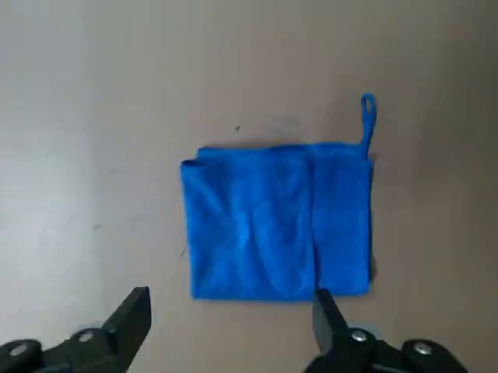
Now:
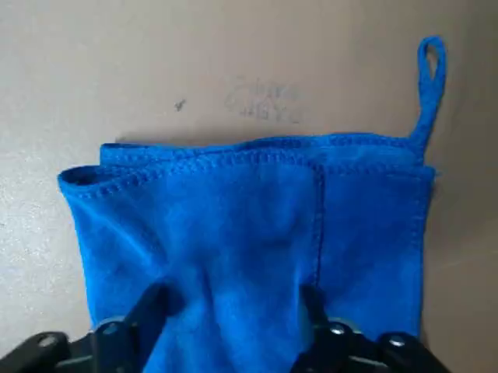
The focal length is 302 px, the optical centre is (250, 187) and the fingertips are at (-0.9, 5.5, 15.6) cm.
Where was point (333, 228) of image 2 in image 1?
[318, 192]
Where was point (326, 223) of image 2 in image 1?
[315, 188]
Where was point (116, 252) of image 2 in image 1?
[204, 204]
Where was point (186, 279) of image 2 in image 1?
[239, 219]
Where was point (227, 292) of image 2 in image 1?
[262, 227]
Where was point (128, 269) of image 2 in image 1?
[209, 213]
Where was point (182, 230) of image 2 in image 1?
[239, 192]
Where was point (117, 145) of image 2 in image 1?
[207, 148]
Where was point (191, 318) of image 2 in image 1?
[242, 241]
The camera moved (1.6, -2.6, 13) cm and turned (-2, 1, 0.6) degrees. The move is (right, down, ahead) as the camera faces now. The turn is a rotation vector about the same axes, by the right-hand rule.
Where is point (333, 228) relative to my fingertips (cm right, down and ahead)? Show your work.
In image 1: (318, 192)
Lens distortion: small
Corrected for the turn = (318, 192) rotated by (2, -1, -0.6) degrees = (312, 181)
Parallax in y = 181 − 228 = -47 px
Pixels from centre = 181 − 187 = -6 px
Depth = (focal length × move down − pixels from centre × move ahead) ÷ parallax = (302 × (-2.6) − (-6) × 13) ÷ (-47) = (-785.2 − (-78)) ÷ (-47) = -707.2 ÷ (-47) = 15.0 cm
Right of the camera = (x − centre x) × depth ÷ focal length = (333 − 250) × 15.0 ÷ 302 = 4.1 cm
Down from the camera = (y − centre y) × depth ÷ focal length = (228 − 187) × 15.0 ÷ 302 = 2.0 cm
Offset = (right, down, depth) − fingertips = (4.1, 2.0, 15.0) − (-0.9, 5.5, 15.6) = (5.0, -3.5, -0.6) cm
Is that point where the fingertips would close? no
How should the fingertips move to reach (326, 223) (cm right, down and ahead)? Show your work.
In image 1: (315, 188)
Lens distortion: small
Corrected for the turn = (315, 188) rotated by (2, -1, -0.6) degrees = (309, 177)
Parallax in y = 177 − 223 = -46 px
Pixels from centre = 177 − 187 = -10 px
Depth = (focal length × move down − pixels from centre × move ahead) ÷ parallax = (302 × (-2.6) − (-10) × 13) ÷ (-46) = (-785.2 − (-130)) ÷ (-46) = -655.2 ÷ (-46) = 14.2 cm
Right of the camera = (x − centre x) × depth ÷ focal length = (326 − 250) × 14.2 ÷ 302 = 3.6 cm
Down from the camera = (y − centre y) × depth ÷ focal length = (223 − 187) × 14.2 ÷ 302 = 1.7 cm
Offset = (right, down, depth) − fingertips = (3.6, 1.7, 14.2) − (-0.9, 5.5, 15.6) = (4.5, -3.8, -1.4) cm
Is that point where the fingertips would close? no
